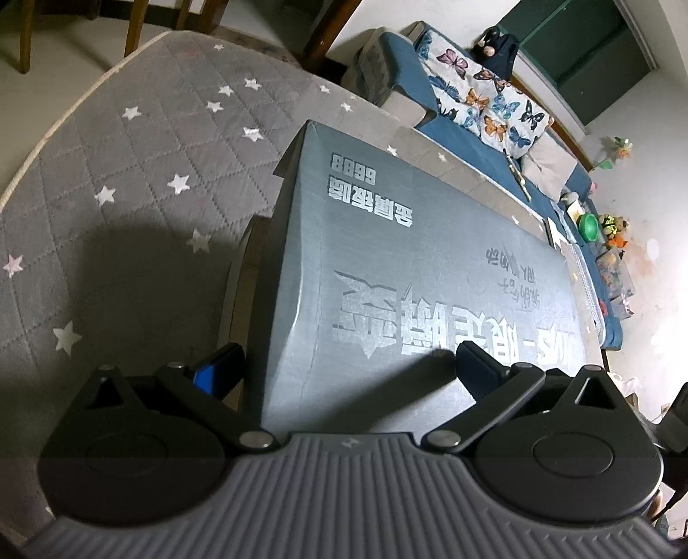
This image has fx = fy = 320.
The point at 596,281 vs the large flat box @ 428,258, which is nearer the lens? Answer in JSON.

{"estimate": "large flat box @ 428,258"}

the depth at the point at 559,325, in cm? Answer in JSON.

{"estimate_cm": 20.2}

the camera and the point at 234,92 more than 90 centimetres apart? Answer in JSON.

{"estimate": false}

